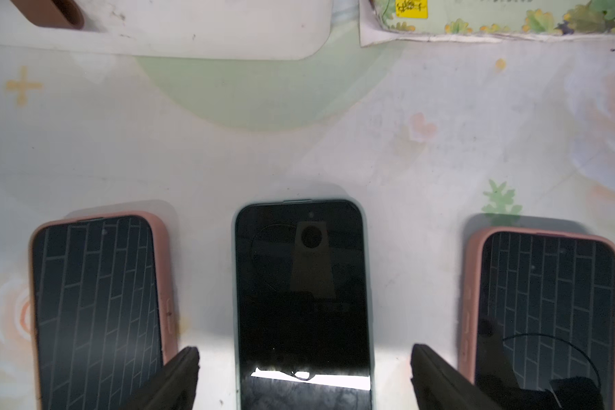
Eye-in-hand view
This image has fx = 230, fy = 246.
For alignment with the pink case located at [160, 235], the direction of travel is left.
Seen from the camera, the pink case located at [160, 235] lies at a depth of 129 mm.
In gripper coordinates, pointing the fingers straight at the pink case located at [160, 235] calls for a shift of 81 mm left and 22 mm up.
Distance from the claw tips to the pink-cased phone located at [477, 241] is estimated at 107 mm.
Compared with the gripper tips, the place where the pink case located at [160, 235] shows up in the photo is higher.
